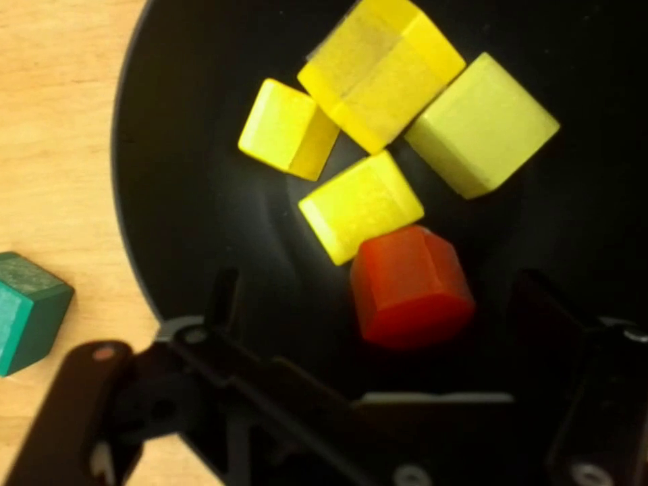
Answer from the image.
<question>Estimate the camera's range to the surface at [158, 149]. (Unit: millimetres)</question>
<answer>155 mm.</answer>
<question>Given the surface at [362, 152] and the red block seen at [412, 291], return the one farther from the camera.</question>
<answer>The surface at [362, 152].</answer>
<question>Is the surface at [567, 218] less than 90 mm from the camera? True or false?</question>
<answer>False.</answer>
